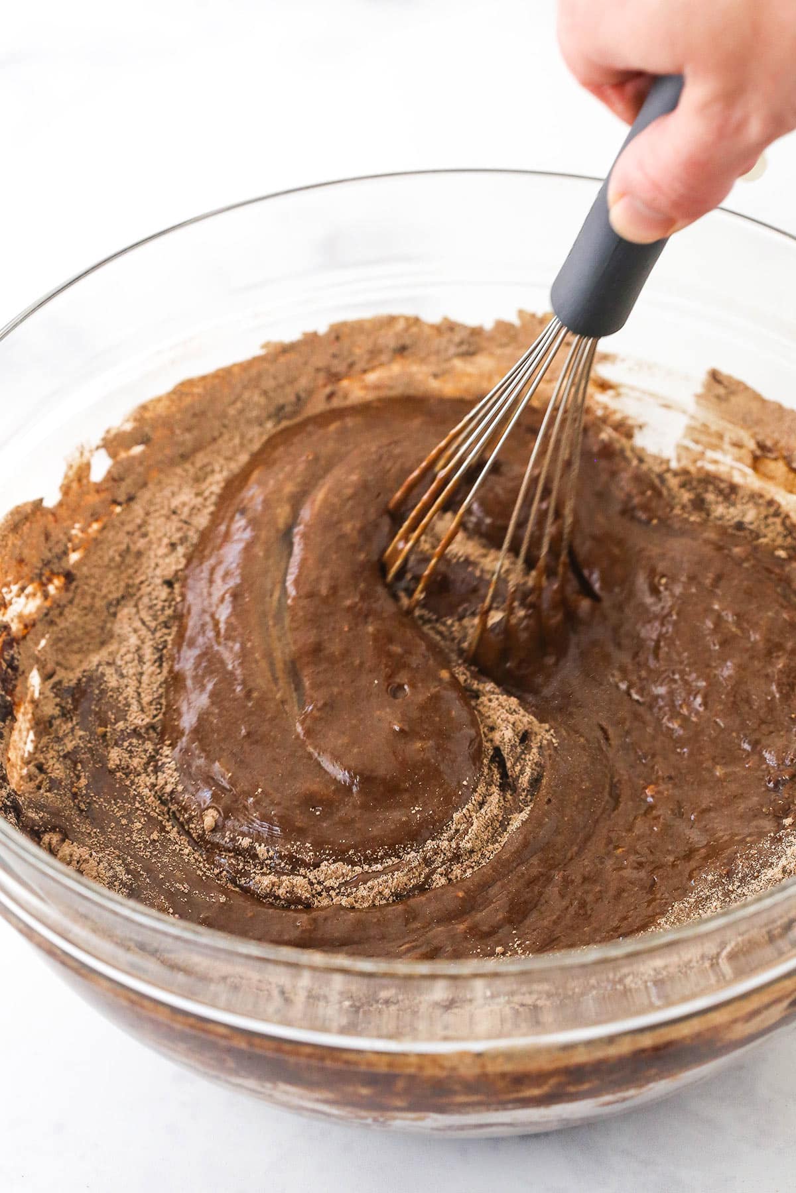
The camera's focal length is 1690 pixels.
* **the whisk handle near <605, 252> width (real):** 2.5 cm
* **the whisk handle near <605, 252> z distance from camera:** 52.2 cm
